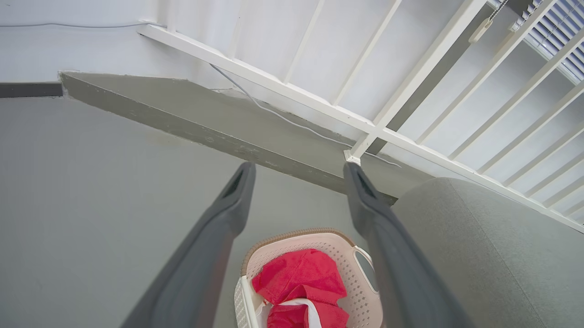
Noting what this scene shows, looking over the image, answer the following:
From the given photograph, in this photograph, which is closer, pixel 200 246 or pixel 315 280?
pixel 200 246

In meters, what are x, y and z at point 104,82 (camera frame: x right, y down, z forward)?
(-0.572, -0.223, 0.657)

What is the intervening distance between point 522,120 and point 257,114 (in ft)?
3.755

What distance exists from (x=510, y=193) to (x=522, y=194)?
14.5cm

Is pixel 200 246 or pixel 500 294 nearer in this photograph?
pixel 200 246

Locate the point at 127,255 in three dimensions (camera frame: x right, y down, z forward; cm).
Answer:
(-33.7, 20.5, 44.4)

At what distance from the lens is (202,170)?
2.229ft

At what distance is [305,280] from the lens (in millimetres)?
474

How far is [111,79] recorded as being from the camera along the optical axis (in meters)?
0.685

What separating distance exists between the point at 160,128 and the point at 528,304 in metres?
0.981

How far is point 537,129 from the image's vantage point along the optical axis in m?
0.821

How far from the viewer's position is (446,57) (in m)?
0.859

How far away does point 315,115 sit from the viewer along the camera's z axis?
1.074 metres

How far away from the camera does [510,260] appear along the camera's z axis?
1.386 feet

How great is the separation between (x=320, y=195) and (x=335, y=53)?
1.933ft

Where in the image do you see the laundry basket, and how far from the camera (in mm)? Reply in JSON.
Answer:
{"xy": [340, 255], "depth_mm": 547}

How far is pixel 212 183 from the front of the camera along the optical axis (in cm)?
66.0

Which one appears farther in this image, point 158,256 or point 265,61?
point 265,61
